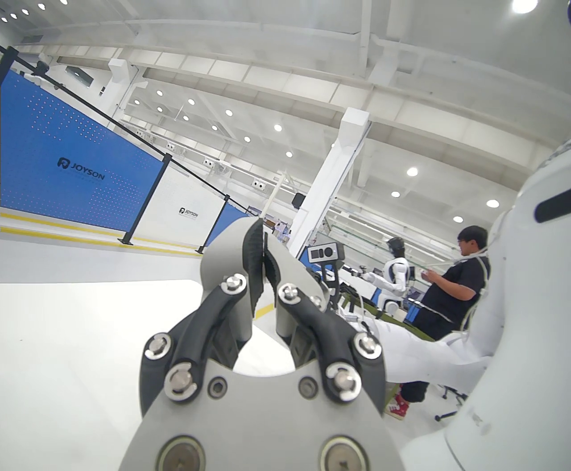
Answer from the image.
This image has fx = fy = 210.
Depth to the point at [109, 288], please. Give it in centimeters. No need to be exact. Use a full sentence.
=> Measured from the camera, the point at [109, 288] is 52 cm away.
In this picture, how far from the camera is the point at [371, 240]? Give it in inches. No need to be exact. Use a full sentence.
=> The z-distance from the camera to the point at [371, 240] is 259 in.
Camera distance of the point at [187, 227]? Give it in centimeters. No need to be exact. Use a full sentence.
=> The z-distance from the camera to the point at [187, 227] is 319 cm.
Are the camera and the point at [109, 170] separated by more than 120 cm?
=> yes
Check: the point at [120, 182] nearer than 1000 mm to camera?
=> no
